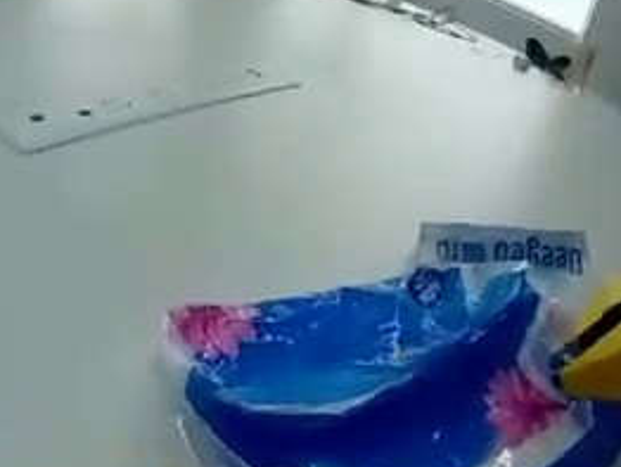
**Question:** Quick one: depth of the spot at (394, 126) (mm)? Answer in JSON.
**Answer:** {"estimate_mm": 453}

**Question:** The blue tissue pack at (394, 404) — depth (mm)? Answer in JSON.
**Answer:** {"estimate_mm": 143}

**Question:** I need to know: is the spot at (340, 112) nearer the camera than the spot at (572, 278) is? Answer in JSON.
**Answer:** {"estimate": false}

